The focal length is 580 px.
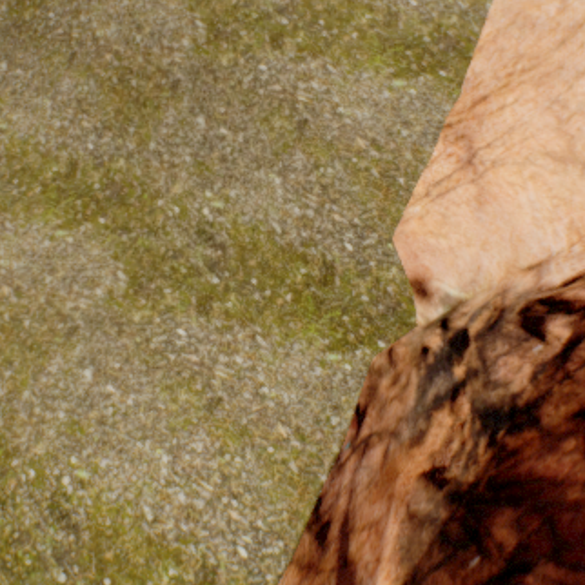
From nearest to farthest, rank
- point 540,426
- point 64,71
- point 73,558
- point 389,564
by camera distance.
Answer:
point 540,426, point 389,564, point 73,558, point 64,71

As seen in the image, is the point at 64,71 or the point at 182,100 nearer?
the point at 182,100

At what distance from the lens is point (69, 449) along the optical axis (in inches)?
229

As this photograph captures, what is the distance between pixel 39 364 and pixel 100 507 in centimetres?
158

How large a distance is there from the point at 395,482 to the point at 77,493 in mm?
2945

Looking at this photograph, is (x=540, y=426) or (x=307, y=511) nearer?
(x=540, y=426)

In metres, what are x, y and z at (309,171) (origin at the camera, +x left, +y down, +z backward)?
(-0.18, -1.37, -6.34)

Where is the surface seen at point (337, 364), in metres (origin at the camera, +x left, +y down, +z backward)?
(-0.43, 0.67, -6.16)

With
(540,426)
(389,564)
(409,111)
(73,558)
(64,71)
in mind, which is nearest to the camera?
(540,426)

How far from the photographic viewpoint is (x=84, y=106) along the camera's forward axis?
6948 mm

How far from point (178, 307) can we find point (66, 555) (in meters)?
2.42

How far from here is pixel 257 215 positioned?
253 inches

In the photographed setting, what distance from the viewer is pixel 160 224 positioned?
21.6ft

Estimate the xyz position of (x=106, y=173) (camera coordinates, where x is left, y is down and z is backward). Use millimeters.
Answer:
(2271, -1467, -6793)

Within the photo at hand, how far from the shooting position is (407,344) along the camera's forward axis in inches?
230

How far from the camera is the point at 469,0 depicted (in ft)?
21.6

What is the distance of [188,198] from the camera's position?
6.58 meters

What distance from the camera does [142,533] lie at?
18.2 feet

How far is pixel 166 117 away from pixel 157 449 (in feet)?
12.1

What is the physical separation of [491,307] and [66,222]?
4765 millimetres

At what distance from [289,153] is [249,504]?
11.6 ft

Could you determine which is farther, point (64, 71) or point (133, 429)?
point (64, 71)

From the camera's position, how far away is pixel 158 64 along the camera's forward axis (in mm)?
6741
